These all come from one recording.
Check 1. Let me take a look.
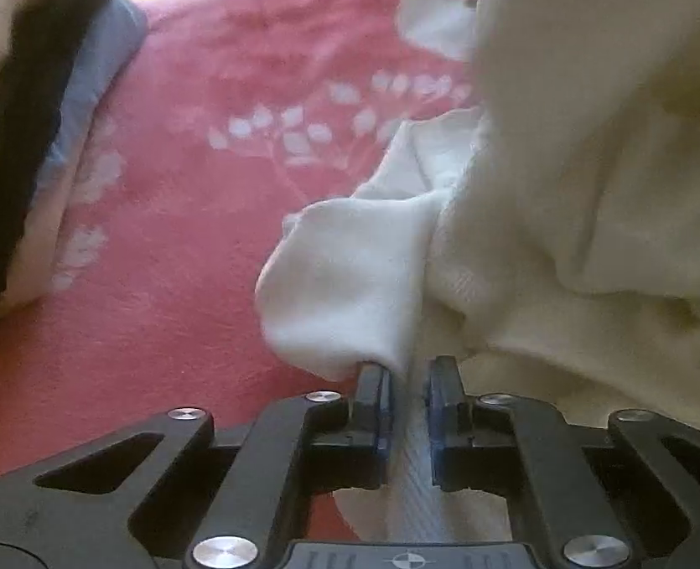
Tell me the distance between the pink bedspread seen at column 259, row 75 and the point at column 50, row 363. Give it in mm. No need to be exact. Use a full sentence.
The straight-line distance between the pink bedspread seen at column 259, row 75 and the point at column 50, row 363 is 204 mm.
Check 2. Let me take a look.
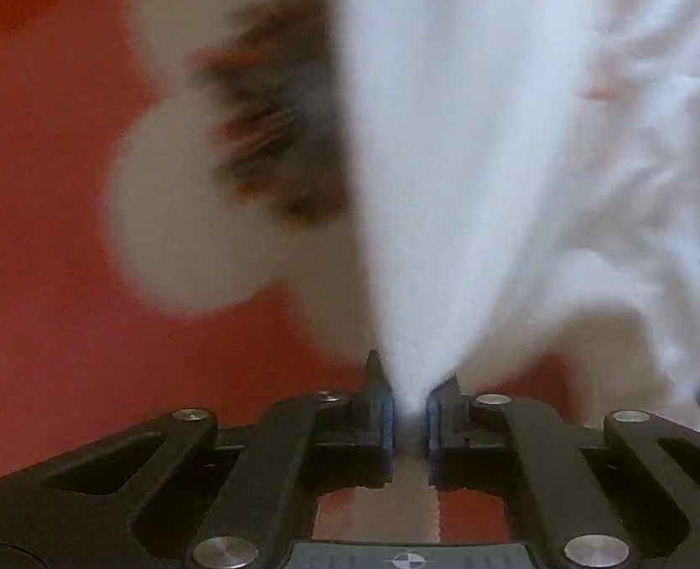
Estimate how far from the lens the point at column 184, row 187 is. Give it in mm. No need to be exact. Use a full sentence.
The point at column 184, row 187 appears at a camera distance of 277 mm.
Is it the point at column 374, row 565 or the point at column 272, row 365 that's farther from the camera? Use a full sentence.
Seen from the camera, of the point at column 374, row 565 and the point at column 272, row 365 the further one is the point at column 272, row 365.
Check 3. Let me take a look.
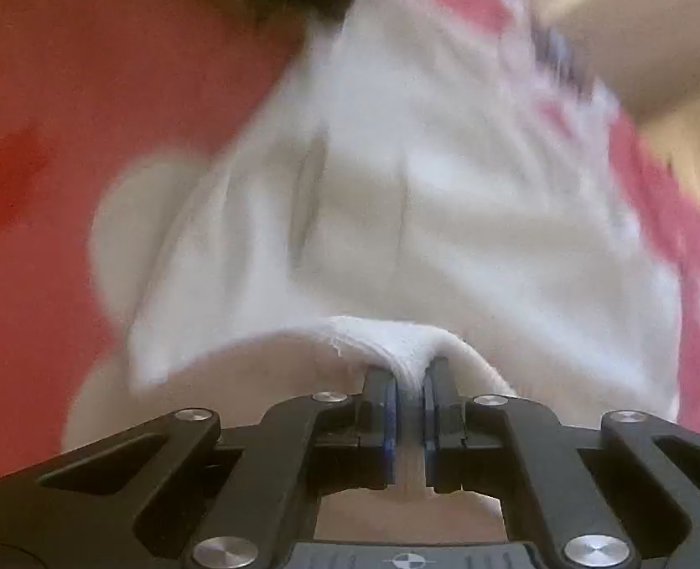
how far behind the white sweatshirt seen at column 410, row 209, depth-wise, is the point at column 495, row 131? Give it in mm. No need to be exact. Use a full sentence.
The point at column 495, row 131 sits deeper in the scene than the white sweatshirt seen at column 410, row 209, by 94 mm.
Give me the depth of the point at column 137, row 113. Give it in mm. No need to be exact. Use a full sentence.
From the viewpoint of this photo, the point at column 137, row 113 is 319 mm away.
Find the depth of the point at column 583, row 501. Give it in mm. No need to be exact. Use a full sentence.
The point at column 583, row 501 is at a depth of 71 mm.
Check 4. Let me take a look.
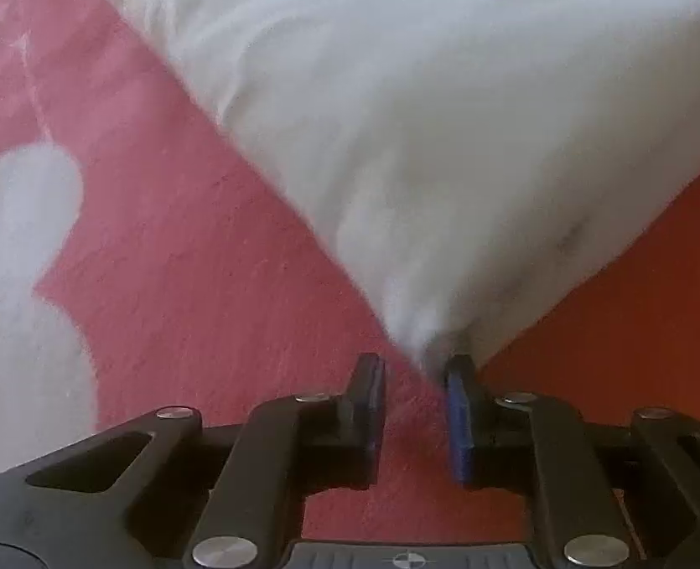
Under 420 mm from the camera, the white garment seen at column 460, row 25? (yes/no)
yes
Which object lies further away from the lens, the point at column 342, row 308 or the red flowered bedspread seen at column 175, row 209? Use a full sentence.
Ranking the point at column 342, row 308 and the red flowered bedspread seen at column 175, row 209 by depth, the farther comes out as the red flowered bedspread seen at column 175, row 209.
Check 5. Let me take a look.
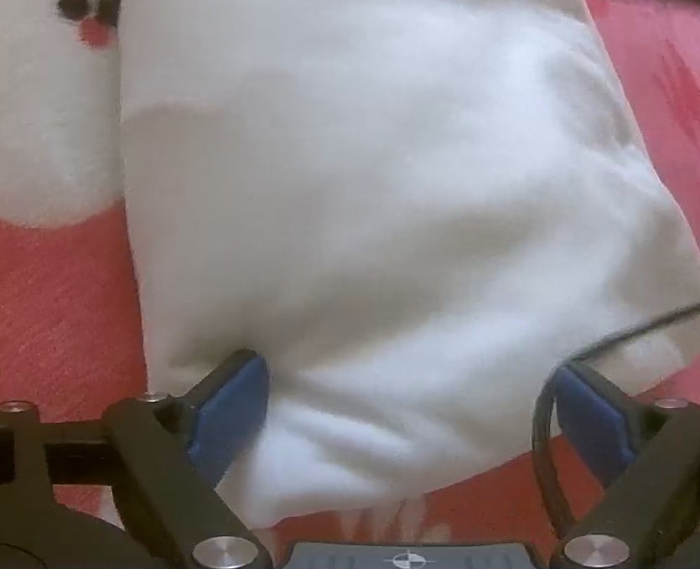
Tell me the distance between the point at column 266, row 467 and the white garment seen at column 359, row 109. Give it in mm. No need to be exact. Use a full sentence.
Taking depth into account, the point at column 266, row 467 and the white garment seen at column 359, row 109 are 106 mm apart.
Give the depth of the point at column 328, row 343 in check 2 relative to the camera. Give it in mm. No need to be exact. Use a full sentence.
Measured from the camera, the point at column 328, row 343 in check 2 is 305 mm away.
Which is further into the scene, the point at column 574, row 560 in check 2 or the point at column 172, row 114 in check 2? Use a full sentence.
When the point at column 574, row 560 in check 2 and the point at column 172, row 114 in check 2 are compared by camera distance, the farther is the point at column 172, row 114 in check 2.
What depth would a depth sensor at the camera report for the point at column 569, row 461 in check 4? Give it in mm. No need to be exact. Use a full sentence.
The photo places the point at column 569, row 461 in check 4 at a depth of 87 mm.
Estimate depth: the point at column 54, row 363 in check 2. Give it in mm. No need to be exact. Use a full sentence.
From the lens, the point at column 54, row 363 in check 2 is about 246 mm away.
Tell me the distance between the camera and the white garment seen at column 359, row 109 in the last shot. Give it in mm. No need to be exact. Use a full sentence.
The estimated depth of the white garment seen at column 359, row 109 in the last shot from the camera is 183 mm.
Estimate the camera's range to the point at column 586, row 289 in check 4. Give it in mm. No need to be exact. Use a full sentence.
From where the picture was taken, the point at column 586, row 289 in check 4 is about 184 mm away.
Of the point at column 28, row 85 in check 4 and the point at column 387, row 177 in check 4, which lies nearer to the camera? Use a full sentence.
For the point at column 28, row 85 in check 4 versus the point at column 387, row 177 in check 4, closer to the camera is the point at column 387, row 177 in check 4.
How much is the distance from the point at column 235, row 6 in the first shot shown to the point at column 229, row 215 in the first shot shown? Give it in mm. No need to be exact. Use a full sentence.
Between the point at column 235, row 6 in the first shot shown and the point at column 229, row 215 in the first shot shown, the distance is 210 mm.
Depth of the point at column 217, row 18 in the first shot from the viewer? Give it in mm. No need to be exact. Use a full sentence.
The point at column 217, row 18 in the first shot is at a depth of 405 mm.
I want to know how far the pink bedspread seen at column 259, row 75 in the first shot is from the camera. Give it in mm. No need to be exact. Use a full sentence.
The pink bedspread seen at column 259, row 75 in the first shot lies at roughly 354 mm from the camera.
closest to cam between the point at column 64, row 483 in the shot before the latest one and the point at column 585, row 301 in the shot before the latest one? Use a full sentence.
Between the point at column 585, row 301 in the shot before the latest one and the point at column 64, row 483 in the shot before the latest one, the nearer to the camera turns out to be the point at column 64, row 483 in the shot before the latest one.
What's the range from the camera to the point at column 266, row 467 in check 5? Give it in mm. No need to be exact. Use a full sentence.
Measured from the camera, the point at column 266, row 467 in check 5 is 160 mm away.
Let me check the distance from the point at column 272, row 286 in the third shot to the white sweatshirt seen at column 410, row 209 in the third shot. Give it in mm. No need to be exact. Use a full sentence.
distance from the point at column 272, row 286 in the third shot to the white sweatshirt seen at column 410, row 209 in the third shot is roughly 132 mm
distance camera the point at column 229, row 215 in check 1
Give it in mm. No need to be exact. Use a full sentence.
The photo places the point at column 229, row 215 in check 1 at a depth of 285 mm.
